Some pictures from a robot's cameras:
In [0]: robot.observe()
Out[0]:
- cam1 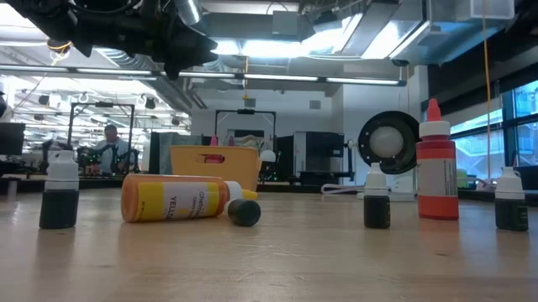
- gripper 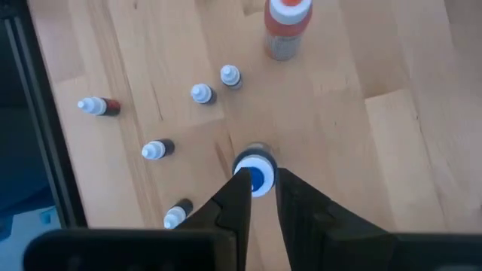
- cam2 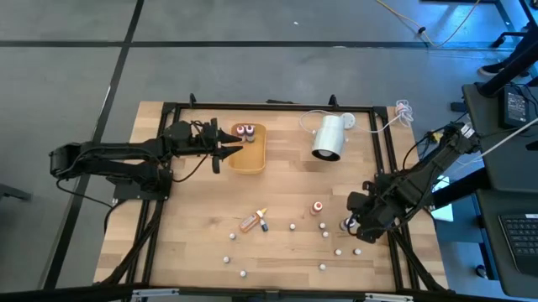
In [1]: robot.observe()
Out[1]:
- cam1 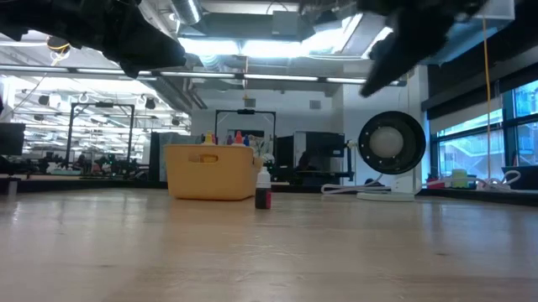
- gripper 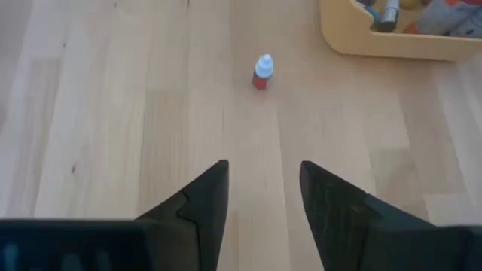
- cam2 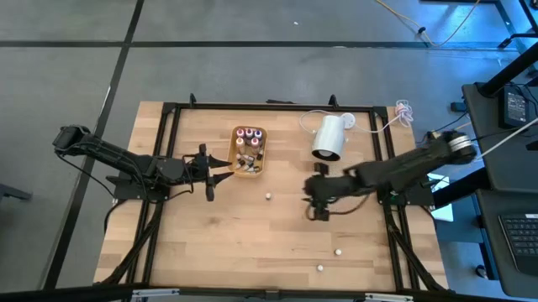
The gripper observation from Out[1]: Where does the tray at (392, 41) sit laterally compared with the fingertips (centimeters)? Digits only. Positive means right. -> +13.7
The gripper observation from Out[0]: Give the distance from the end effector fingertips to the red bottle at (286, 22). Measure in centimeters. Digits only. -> 11.1
